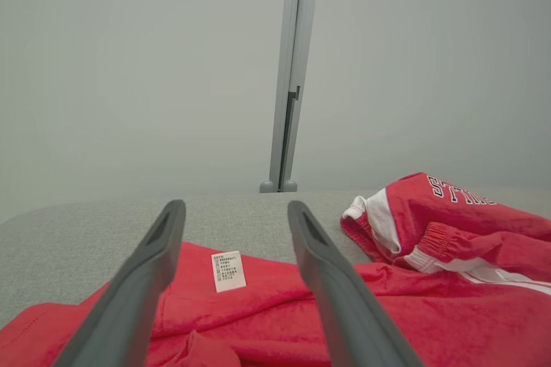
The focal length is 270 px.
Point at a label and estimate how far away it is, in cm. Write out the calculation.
Location: (228, 271)
Endpoints: (224, 252), (231, 289)
Size in the image = √((231 - 224)² + (289 - 252)²) = 38 px
Actual size ≈ 3.1 cm
Distance = focal length × actual size / size in the image = 270 × 3.1 / 38 = 22.0 cm
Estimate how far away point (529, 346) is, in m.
0.16
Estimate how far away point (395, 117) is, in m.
0.71
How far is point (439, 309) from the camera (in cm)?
19.4
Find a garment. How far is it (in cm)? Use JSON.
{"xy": [415, 323], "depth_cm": 19.0}
